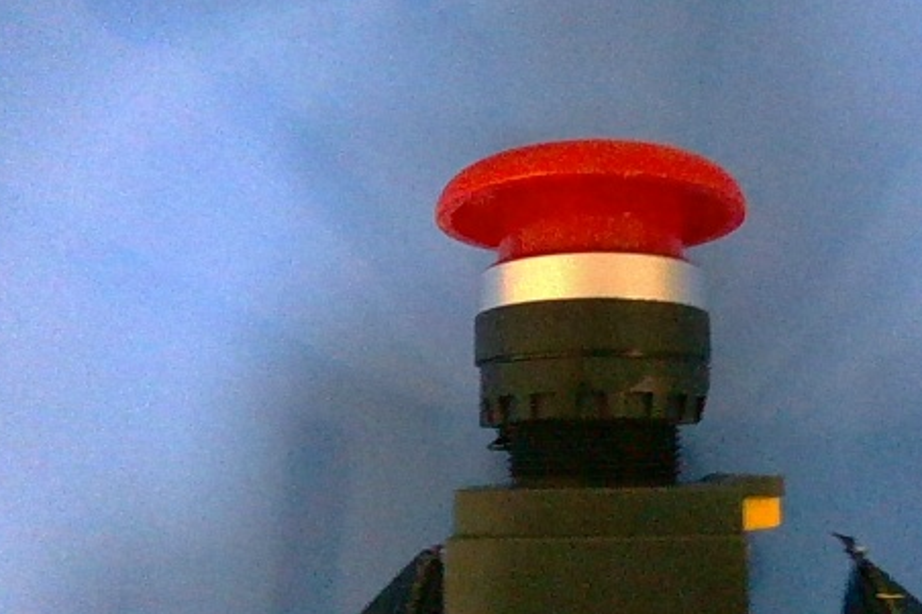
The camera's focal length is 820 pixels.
[request] How wide must the gripper open to fit around the red-capped black push button? I need it in millimetres.
[reply] 12 millimetres
[request] which is nearer, the blue plastic tray or the red-capped black push button
[reply] the red-capped black push button
[request] how long the red-capped black push button is? I need it in millimetres.
[reply] 33 millimetres
